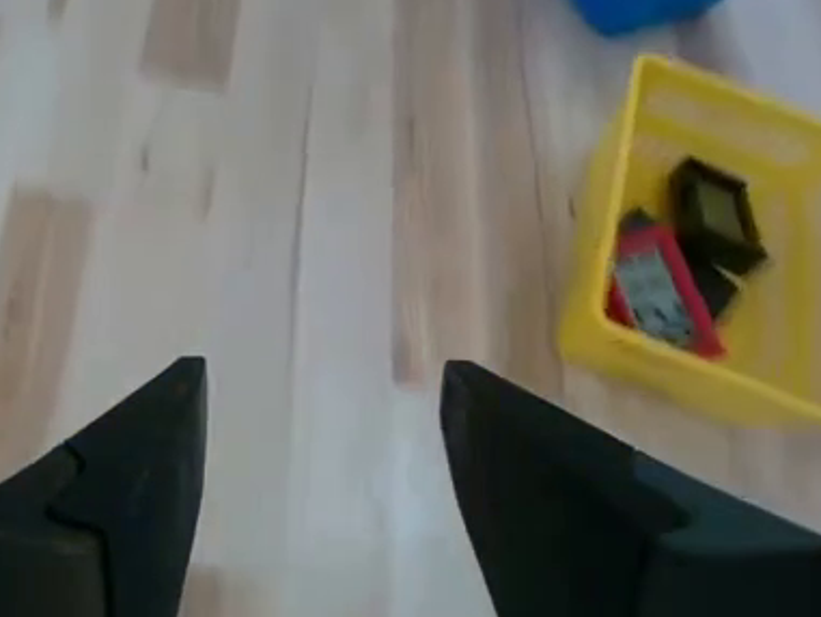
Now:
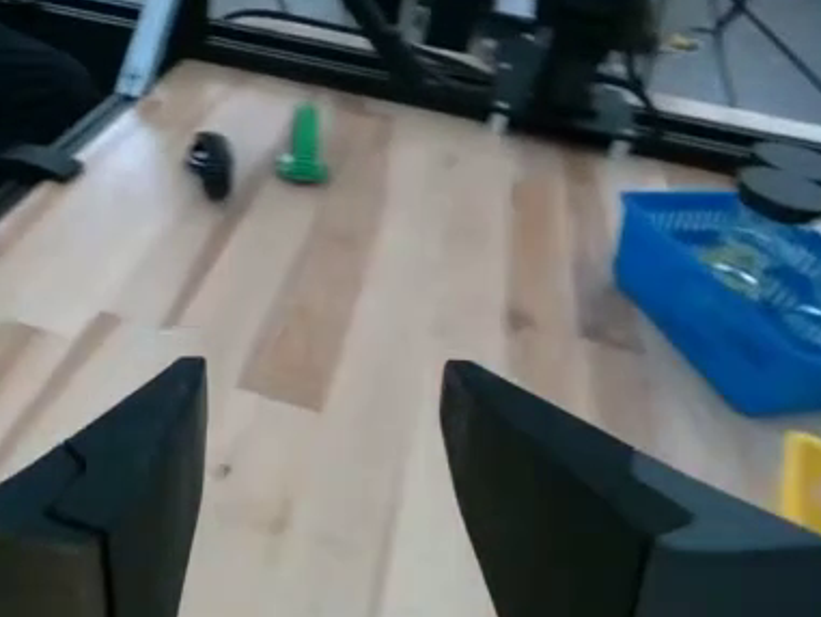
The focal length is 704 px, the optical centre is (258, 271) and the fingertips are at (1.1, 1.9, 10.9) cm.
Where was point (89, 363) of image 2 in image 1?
out of view
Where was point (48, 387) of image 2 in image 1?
out of view
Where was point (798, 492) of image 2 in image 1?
[637, 111]
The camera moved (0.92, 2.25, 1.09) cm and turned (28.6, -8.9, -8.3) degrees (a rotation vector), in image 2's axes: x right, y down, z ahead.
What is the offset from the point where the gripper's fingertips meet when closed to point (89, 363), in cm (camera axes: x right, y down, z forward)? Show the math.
In image 1: out of view, so can't triangulate
Depth ≈ 35.8 cm
Right of the camera = (x - centre x) * depth / focal length = (89 - 258) * 35.8 / 704 = -8.6 cm
Down from the camera = (y - centre y) * depth / focal length = (363 - 271) * 35.8 / 704 = 4.7 cm
Offset = (right, down, depth) - fingertips = (-8.6, 4.7, 35.8) - (1.1, 1.9, 10.9) = (-9.7, 2.8, 24.9) cm
If I closed now, would that point be between the fingertips? no
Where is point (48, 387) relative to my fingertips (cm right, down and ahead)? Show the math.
In image 1: out of view, so can't triangulate
Depth ≈ 34.2 cm
Right of the camera = (x - centre x) * depth / focal length = (48 - 258) * 34.2 / 704 = -10.2 cm
Down from the camera = (y - centre y) * depth / focal length = (387 - 271) * 34.2 / 704 = 5.6 cm
Offset = (right, down, depth) - fingertips = (-10.2, 5.6, 34.2) - (1.1, 1.9, 10.9) = (-11.3, 3.7, 23.3) cm
If I closed now, would that point be between the fingertips? no
